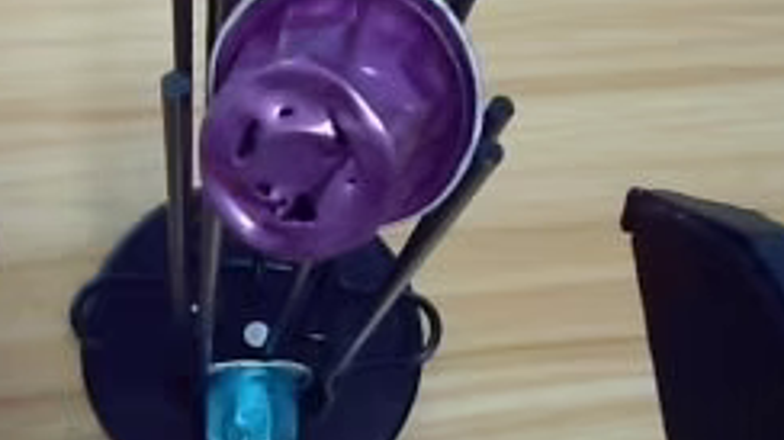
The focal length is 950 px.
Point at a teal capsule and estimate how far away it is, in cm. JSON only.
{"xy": [252, 406], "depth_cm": 23.6}
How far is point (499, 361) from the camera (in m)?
0.325
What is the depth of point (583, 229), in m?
0.345
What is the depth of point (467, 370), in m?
0.322
